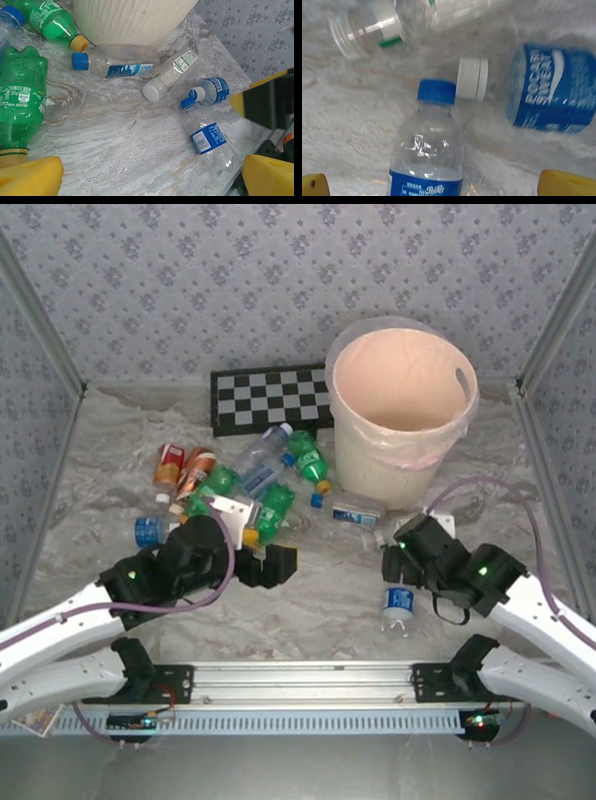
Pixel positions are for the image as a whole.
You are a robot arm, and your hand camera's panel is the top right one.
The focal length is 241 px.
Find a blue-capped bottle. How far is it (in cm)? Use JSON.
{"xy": [425, 179], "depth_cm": 15.9}
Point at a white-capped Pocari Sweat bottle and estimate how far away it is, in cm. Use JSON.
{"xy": [553, 89], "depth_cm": 14.6}
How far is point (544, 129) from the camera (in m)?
0.165
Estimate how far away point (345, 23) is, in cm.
18.3
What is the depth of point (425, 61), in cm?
22.0
